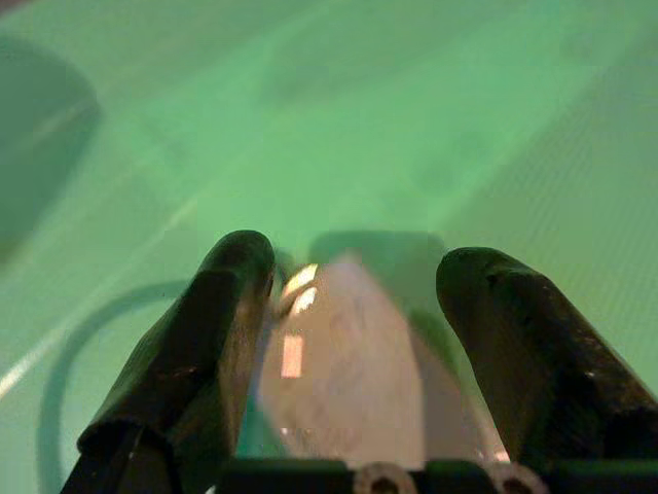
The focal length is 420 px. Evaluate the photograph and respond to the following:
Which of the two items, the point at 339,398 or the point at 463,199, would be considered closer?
the point at 339,398

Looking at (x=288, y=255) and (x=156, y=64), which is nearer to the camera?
(x=288, y=255)

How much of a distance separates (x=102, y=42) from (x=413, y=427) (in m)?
0.20

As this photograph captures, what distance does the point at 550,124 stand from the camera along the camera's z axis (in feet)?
0.52

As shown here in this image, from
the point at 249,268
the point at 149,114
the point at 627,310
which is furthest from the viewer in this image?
the point at 149,114

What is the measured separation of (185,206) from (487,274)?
100 millimetres

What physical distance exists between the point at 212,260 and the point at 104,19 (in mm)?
171

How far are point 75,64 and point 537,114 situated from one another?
19.2 cm

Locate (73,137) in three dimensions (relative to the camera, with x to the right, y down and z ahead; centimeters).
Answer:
(-9.5, -3.9, 15.5)

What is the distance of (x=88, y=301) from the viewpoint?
12.2 centimetres

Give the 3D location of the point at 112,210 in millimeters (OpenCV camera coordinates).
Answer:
(-72, -10, 139)

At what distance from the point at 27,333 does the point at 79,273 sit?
0.069 feet

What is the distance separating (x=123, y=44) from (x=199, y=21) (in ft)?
0.12

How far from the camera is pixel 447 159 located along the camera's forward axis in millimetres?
151

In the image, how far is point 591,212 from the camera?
0.453 ft

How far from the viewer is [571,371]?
0.198 ft

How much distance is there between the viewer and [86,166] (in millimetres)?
149

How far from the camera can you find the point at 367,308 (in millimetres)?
112

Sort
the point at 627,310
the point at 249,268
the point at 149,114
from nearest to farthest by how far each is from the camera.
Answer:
the point at 249,268
the point at 627,310
the point at 149,114

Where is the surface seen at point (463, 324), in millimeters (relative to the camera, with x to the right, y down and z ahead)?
(30, 19, 93)

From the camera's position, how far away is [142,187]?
0.14 meters

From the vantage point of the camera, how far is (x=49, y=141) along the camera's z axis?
0.15m
